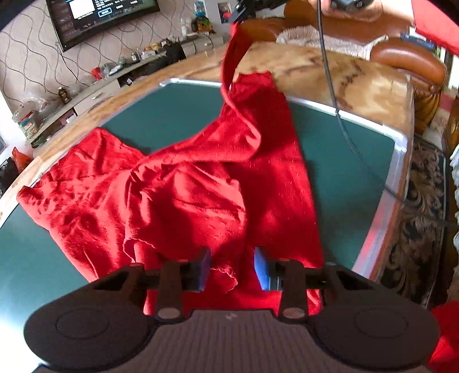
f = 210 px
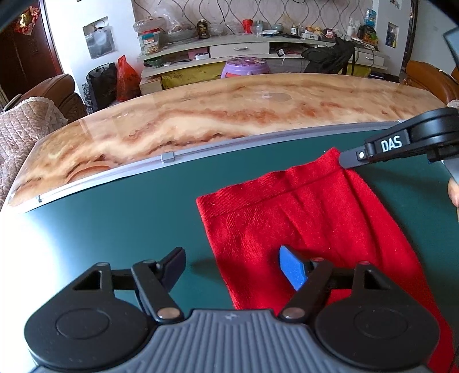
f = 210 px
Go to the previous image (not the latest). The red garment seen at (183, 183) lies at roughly 8.9 inches from the camera.
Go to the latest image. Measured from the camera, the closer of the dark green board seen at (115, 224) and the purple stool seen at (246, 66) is the dark green board.
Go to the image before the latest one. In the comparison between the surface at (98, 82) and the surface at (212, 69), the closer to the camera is the surface at (212, 69).
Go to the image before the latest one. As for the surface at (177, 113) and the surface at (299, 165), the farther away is the surface at (177, 113).
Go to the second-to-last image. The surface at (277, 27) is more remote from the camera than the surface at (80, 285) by 40.9 inches.
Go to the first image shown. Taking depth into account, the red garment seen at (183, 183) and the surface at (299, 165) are 5.2 inches apart.
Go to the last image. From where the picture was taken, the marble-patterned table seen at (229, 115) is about 12.9 inches away.
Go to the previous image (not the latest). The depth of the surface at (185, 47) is 70.3 inches.
